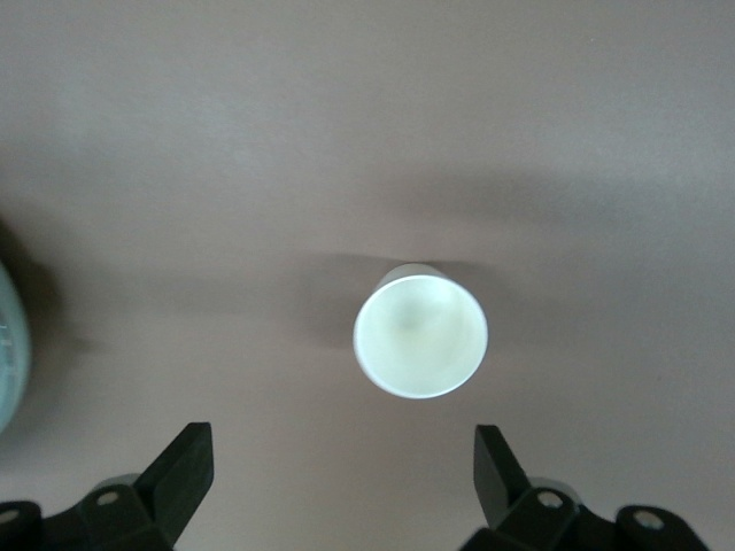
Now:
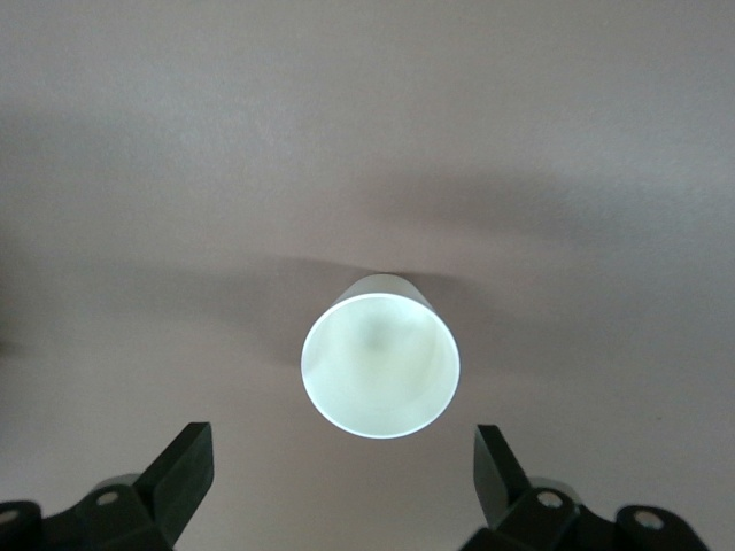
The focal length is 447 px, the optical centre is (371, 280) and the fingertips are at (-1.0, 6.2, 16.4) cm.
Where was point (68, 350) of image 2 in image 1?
[140, 345]
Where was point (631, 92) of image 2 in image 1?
[618, 96]
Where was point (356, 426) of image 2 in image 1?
[401, 389]
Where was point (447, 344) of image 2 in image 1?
[474, 319]
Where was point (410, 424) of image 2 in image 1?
[445, 385]
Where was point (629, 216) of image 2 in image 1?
[622, 202]
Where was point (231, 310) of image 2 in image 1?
[281, 303]
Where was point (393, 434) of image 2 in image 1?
[431, 394]
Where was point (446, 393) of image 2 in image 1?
[474, 359]
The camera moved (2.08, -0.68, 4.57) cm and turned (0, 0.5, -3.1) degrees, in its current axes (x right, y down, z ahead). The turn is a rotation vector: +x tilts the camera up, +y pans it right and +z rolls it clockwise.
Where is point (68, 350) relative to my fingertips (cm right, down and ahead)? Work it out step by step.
Same point in image 1: (140, 345)
Lens distortion: small
Corrected for the turn = (140, 345) rotated by (0, -0.5, 3.1) degrees = (132, 333)
Shift in x = 132 − 68 = 64 px
Pixels from centre = 132 − 371 = -239 px
Depth = (focal length × move right − pixels from centre × move ahead) ÷ shift = (447 × 2.08 − (-239) × 4.57) ÷ 64 = (929.76 − (-1092.23)) ÷ 64 = 2021.99 ÷ 64 = 31.6 cm
Right of the camera ≈ -21.7 cm
Down from the camera ≈ 5.0 cm
From the fingertips = (right, down, depth) − fingertips = (-21.7, 5.0, 31.6) − (-1.0, 6.2, 16.4) = (-20.7, -1.2, 15.2) cm
Would the fingertips close on that exact spot? no
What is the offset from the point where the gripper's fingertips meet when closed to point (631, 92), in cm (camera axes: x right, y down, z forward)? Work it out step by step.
Same point in image 1: (618, 96)
Lens distortion: small
Corrected for the turn = (618, 96) rotated by (0, -0.5, 3.1) degrees = (622, 110)
Shift in y = 110 − 92 = 18 px
Pixels from centre = 110 − 280 = -170 px
Depth = (focal length × move down − pixels from centre × move ahead) ÷ shift = (447 × (-0.68) − (-170) × 4.57) ÷ 18 = (-303.96 − (-776.9)) ÷ 18 = 472.94 ÷ 18 = 26.3 cm
Right of the camera ≈ 15.5 cm
Down from the camera ≈ -11.2 cm
From the fingertips = (right, down, depth) − fingertips = (15.5, -11.2, 26.3) − (-1.0, 6.2, 16.4) = (16.5, -17.4, 9.9) cm
Would the fingertips close on that exact spot? no
